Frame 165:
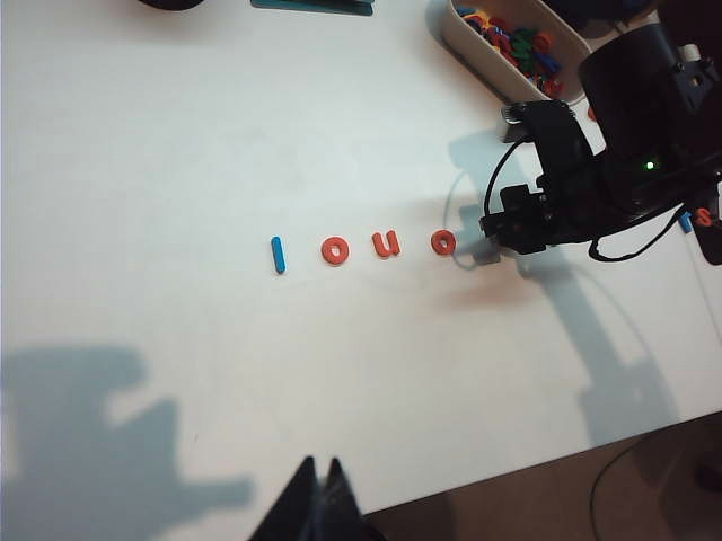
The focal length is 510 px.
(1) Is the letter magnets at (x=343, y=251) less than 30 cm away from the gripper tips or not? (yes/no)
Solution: no
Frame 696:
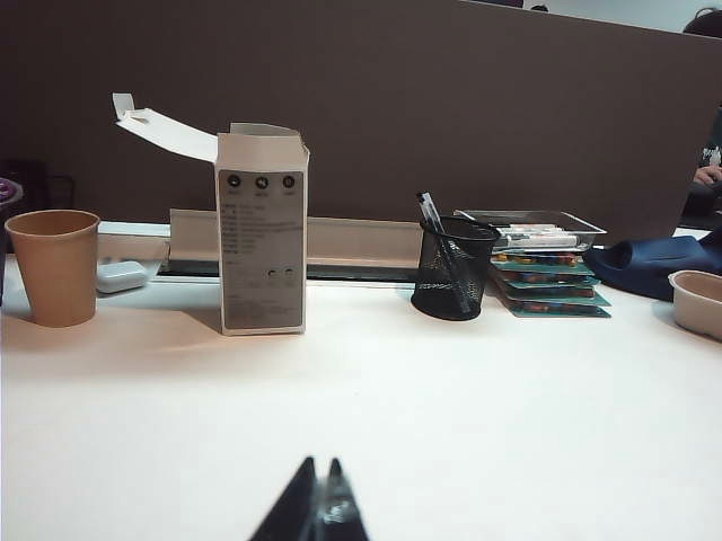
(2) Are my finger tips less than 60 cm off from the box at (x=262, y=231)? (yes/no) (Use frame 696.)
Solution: yes
